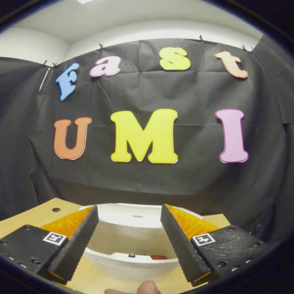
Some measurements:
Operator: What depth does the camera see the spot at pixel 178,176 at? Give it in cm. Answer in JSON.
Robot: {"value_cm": 62.5}
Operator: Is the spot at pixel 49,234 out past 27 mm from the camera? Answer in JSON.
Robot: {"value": true}
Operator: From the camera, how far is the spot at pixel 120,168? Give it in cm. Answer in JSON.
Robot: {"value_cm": 69.0}
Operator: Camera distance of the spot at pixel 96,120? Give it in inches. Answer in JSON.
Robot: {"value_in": 28.6}
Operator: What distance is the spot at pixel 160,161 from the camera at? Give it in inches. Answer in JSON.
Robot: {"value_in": 25.7}
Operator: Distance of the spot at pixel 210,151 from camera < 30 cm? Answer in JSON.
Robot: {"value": false}
